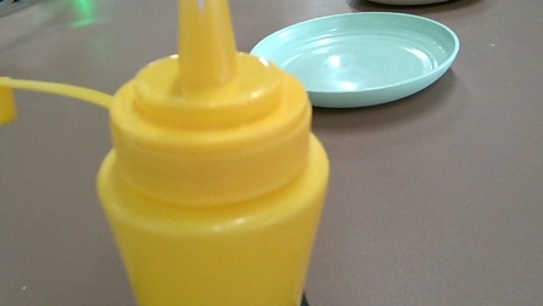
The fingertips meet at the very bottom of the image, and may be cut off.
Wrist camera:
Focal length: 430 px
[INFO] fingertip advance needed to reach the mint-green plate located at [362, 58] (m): 0.281
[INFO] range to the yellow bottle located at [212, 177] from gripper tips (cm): 11.2
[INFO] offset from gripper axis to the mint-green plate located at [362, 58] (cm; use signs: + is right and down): (10.4, -10.8)
